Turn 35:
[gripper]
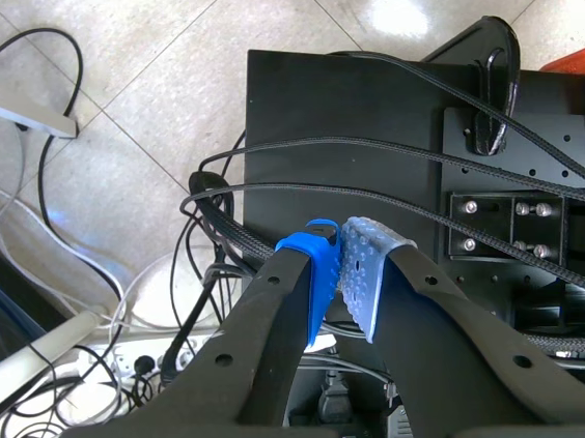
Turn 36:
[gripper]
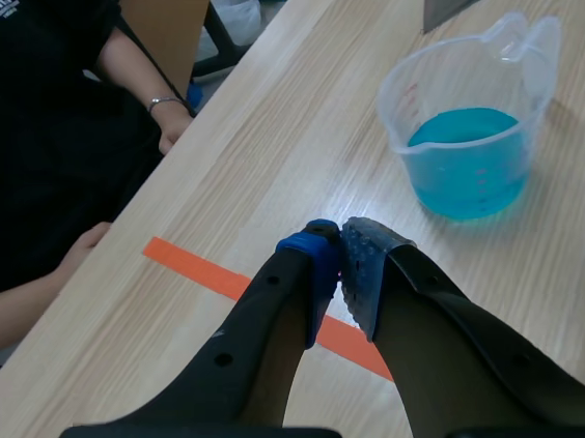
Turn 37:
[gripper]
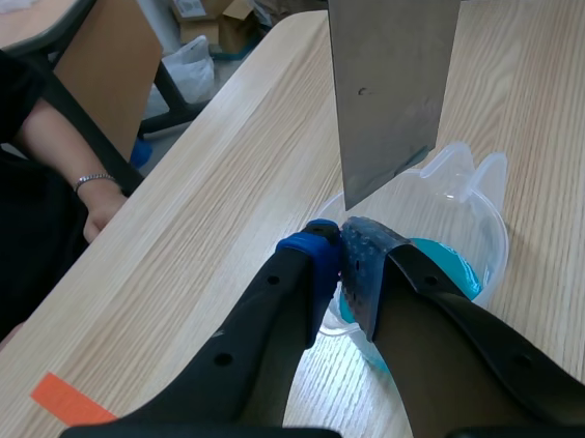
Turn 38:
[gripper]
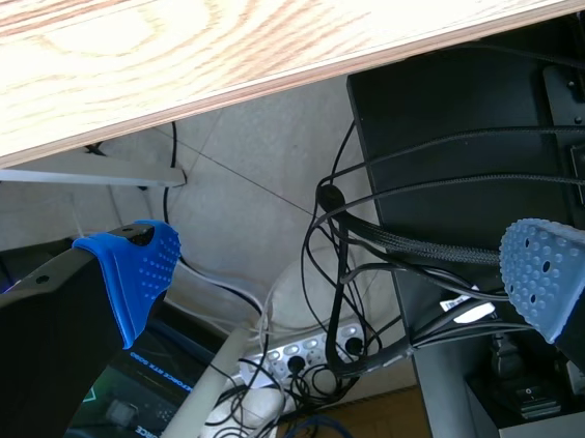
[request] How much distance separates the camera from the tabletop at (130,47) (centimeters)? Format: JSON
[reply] {"answer_cm": 13.6}
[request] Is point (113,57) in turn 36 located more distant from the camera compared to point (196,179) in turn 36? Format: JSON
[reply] {"answer": true}
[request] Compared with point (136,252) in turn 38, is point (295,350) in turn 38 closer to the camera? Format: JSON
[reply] {"answer": false}
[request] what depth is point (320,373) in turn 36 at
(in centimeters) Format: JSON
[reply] {"answer_cm": 25.5}
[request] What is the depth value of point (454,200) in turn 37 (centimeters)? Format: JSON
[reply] {"answer_cm": 21.1}
